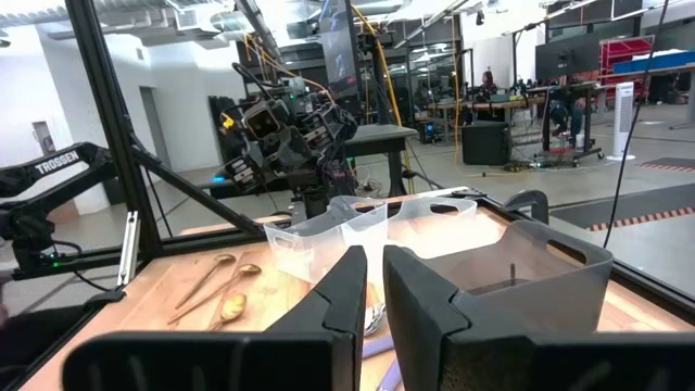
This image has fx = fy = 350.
Is the gripper more to the left than the gold spoon at 235,304 is?
Answer: No.
The gold spoon at 235,304: how far in front of the fingers, along the direction the hand points (centimetres)?
Answer: 29.9 cm.
How far is it from the fingertips to the pale lavender handle at 380,345 (centimetres)?
Answer: 31.3 cm.
